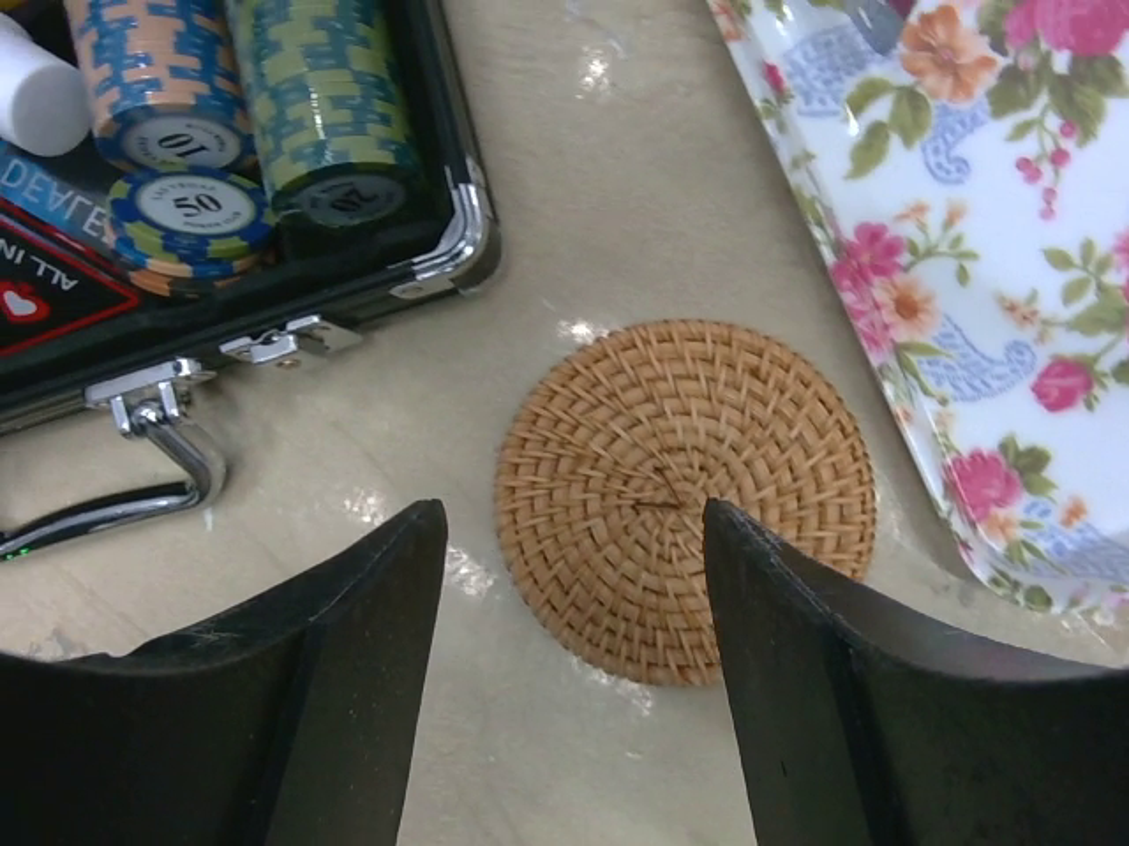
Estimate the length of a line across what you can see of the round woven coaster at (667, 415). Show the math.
Physical span ≈ 10.0 cm
Opposite edges: (525, 601), (830, 384)
Span in pixels = √((830 − 525)² + (601 − 384)²) = 374 px
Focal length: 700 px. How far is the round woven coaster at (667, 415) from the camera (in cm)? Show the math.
Depth = focal length × physical span / span in pixels = 700 × 10.0 / 374 = 18.7 cm
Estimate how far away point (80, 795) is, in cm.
4.6
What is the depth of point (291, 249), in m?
0.181
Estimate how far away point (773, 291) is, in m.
0.184
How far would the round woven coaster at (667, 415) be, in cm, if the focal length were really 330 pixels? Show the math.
Depth = focal length × physical span / span in pixels = 330 × 10.0 / 374 = 8.8 cm
